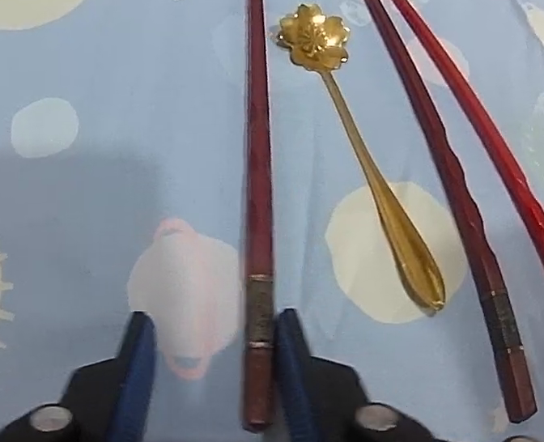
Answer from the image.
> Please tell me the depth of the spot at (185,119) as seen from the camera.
157 millimetres
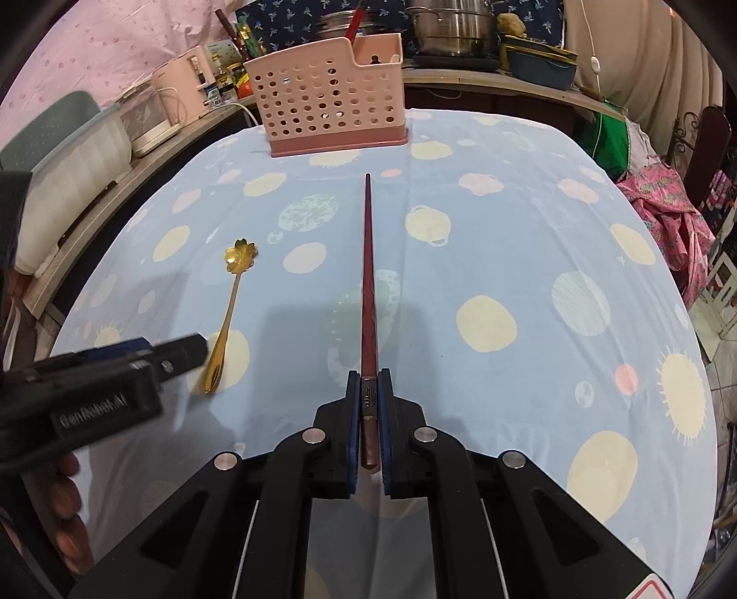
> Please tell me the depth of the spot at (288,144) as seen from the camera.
319 millimetres
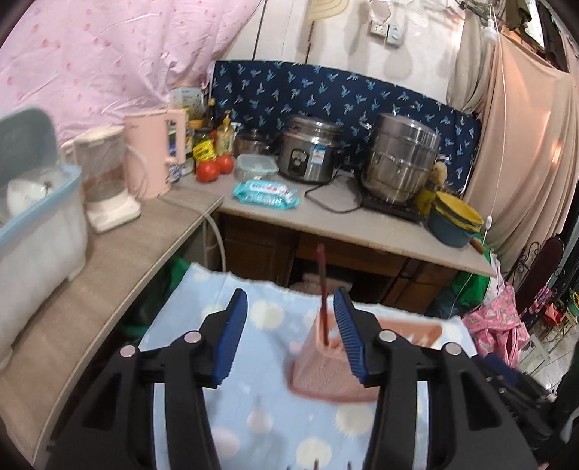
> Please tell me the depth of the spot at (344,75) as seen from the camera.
872 millimetres
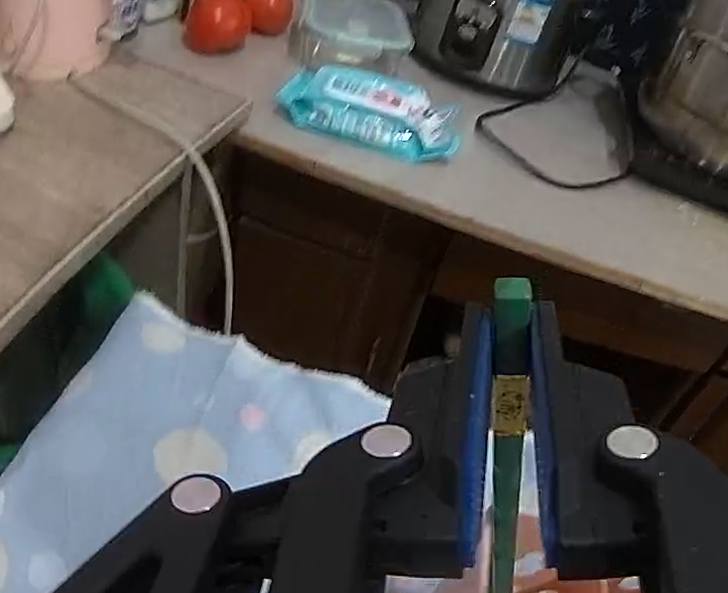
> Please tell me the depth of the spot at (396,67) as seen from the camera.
758 millimetres
